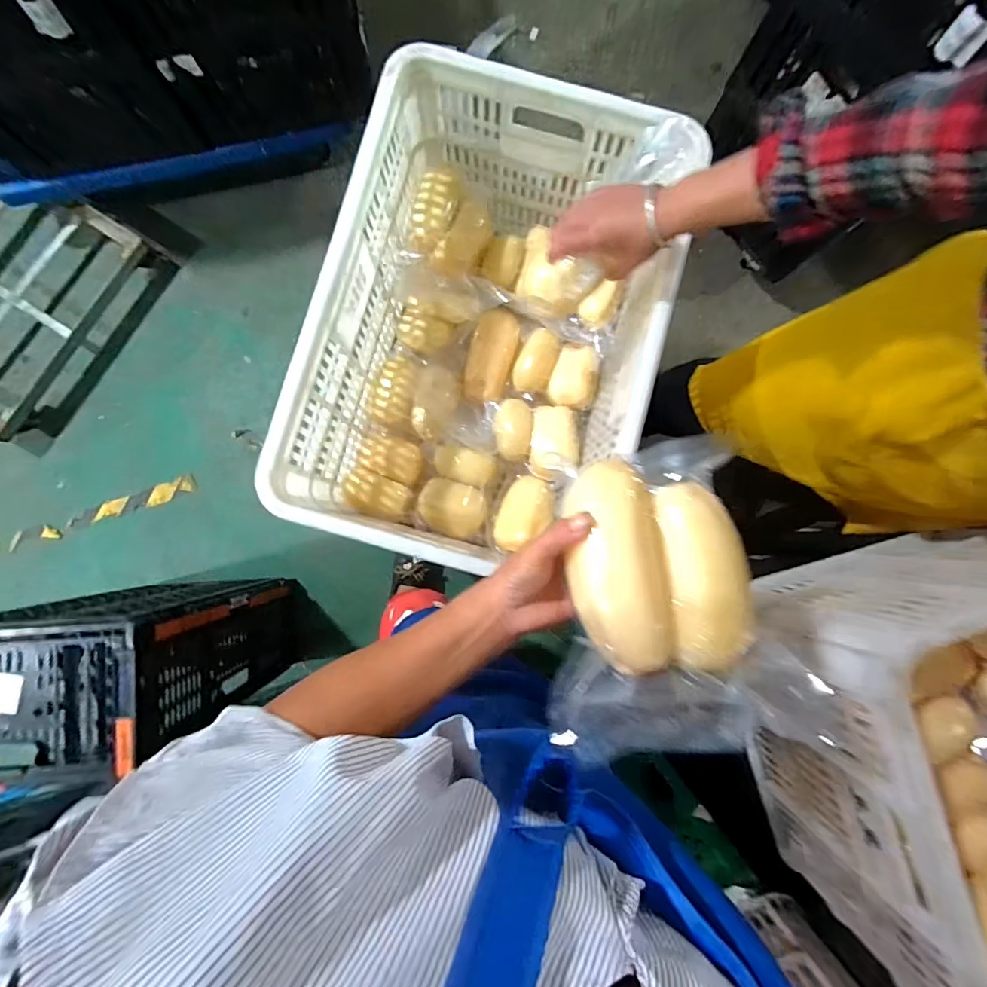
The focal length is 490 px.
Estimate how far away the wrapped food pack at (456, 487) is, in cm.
80.6
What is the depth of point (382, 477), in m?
0.784
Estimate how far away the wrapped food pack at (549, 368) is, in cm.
82.0
